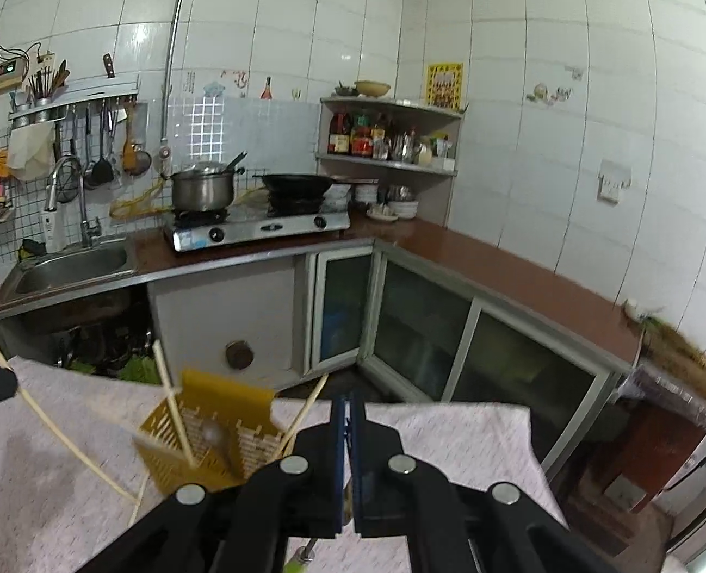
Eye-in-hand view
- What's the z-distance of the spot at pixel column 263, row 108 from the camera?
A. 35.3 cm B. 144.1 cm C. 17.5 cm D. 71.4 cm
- B
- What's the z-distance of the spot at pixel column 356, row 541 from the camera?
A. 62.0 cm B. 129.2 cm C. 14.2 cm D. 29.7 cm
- D
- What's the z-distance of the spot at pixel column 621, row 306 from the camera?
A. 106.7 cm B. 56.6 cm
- A
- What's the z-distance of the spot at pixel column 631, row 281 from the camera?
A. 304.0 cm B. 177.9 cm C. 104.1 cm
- C
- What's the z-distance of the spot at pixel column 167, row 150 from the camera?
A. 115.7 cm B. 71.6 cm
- A
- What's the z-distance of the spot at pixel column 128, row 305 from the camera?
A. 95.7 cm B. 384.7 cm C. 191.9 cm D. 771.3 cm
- A
